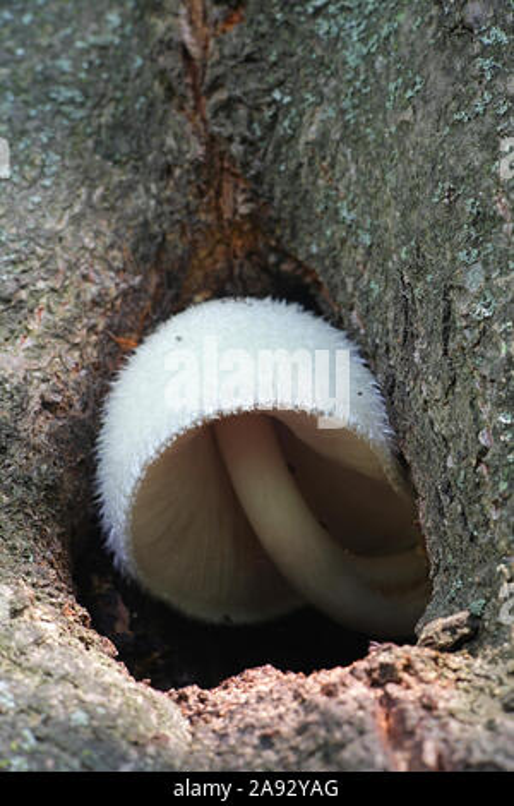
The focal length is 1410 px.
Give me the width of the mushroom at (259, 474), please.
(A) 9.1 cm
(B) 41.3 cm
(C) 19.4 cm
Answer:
A
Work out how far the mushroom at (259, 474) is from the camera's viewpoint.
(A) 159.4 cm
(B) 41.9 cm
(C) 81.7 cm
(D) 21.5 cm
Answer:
B
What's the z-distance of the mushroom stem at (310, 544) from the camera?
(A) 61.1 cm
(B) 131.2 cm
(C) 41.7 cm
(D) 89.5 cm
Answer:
C
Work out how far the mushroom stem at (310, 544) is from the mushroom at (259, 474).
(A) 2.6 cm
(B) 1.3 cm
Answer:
A
